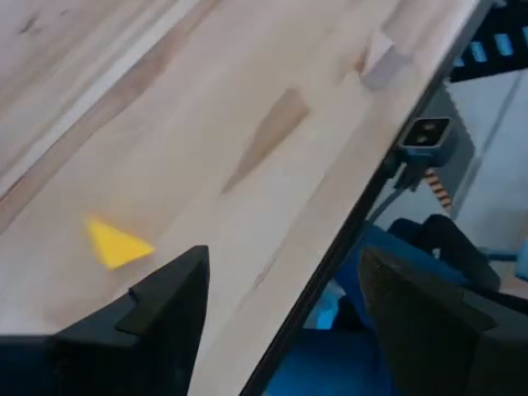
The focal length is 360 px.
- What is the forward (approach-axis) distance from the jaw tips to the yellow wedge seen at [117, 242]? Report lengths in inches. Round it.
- about 3 in
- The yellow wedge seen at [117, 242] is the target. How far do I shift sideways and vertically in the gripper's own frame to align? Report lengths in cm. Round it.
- left: 9 cm, down: 4 cm
